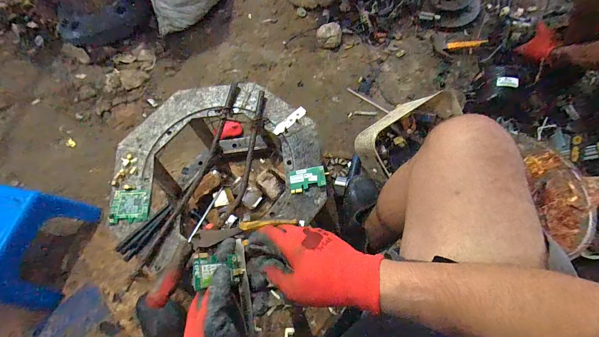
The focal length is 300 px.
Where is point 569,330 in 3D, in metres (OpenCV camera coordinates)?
(0.231, 0.138, 0.253)

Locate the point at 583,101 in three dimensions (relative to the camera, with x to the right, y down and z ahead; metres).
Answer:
(0.864, -0.204, 0.899)

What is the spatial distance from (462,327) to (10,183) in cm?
132.6

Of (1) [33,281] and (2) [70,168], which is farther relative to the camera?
(2) [70,168]

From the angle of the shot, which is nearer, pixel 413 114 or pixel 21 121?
pixel 413 114

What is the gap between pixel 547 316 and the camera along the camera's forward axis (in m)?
0.261

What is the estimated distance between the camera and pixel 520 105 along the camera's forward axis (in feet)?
2.952

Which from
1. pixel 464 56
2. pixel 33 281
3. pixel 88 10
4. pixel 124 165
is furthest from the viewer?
pixel 88 10

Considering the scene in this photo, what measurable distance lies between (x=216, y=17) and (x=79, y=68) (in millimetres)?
581

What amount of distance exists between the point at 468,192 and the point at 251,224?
32.5 centimetres

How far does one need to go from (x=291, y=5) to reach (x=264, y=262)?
1108mm

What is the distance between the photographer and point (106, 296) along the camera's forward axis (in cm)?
80.3

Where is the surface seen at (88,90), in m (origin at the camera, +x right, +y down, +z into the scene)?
(-0.806, -0.297, 1.129)

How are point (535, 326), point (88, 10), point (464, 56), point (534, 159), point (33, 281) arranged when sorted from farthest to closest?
point (88, 10), point (464, 56), point (33, 281), point (534, 159), point (535, 326)

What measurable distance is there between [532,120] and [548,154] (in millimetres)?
327

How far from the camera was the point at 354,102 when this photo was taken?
1008mm

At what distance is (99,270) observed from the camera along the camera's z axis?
82.4 cm

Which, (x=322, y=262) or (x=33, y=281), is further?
(x=33, y=281)

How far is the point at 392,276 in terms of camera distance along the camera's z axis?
30.7 cm

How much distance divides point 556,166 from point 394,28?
73.6 centimetres

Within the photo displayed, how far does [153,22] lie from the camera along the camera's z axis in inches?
46.98

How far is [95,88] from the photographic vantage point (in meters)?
1.134

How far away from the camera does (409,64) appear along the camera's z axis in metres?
1.067
